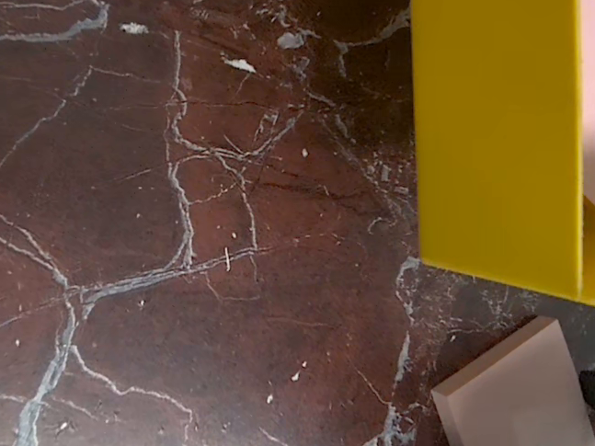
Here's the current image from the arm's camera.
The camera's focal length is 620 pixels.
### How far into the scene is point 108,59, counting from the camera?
Close to 23.8 cm.

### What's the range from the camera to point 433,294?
It's 32.7 cm away.

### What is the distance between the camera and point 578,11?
16.9 cm from the camera.

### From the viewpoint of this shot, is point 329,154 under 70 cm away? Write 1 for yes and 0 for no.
1

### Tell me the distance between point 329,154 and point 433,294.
Roughly 8.6 cm in a straight line.

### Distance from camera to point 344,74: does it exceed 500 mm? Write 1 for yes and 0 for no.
0

